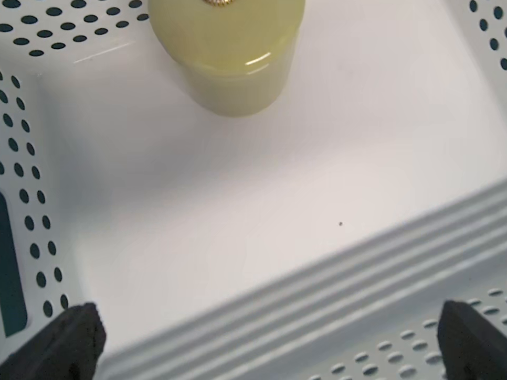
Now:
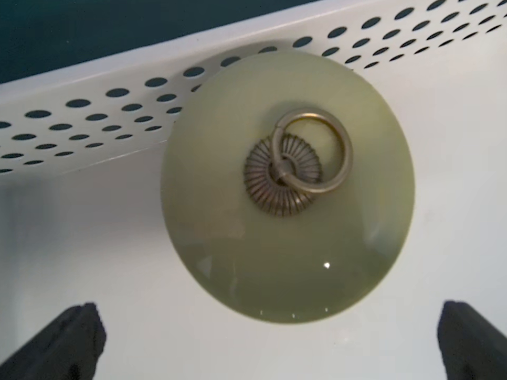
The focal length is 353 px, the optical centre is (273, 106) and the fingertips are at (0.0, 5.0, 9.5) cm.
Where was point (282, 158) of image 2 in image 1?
out of view
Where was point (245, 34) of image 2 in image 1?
out of view
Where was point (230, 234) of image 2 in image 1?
[193, 20]
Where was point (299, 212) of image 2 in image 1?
[231, 2]
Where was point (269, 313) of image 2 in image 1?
[223, 62]
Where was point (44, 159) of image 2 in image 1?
[66, 43]
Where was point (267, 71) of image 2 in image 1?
out of view
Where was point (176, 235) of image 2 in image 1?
[163, 30]
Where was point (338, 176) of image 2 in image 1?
out of view
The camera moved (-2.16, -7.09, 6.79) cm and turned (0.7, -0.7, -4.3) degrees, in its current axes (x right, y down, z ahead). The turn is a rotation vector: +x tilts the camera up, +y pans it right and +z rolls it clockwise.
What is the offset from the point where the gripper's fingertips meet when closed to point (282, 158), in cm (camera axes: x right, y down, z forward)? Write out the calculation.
Same point in image 1: out of view, so can't triangulate
Depth ≈ 9.4 cm
Right of the camera = (x - centre x) * depth / focal length = (282 - 273) * 9.4 / 353 = 0.2 cm
Down from the camera = (y - centre y) * depth / focal length = (158 - 106) * 9.4 / 353 = 1.4 cm
From the fingertips = (right, down, depth) - fingertips = (0.2, 1.4, 9.4) - (0.0, 5.0, 9.5) = (0.2, -3.6, -0.1) cm
Between the fingers? no
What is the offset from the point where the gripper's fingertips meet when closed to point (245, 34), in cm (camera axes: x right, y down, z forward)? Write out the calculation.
Same point in image 1: out of view, so can't triangulate
Depth ≈ 12.9 cm
Right of the camera ≈ -1.0 cm
Down from the camera ≈ -2.4 cm
From the fingertips = (right, down, depth) - fingertips = (-1.0, -2.4, 12.9) - (0.0, 5.0, 9.5) = (-1.0, -7.4, 3.4) cm
Between the fingers? no
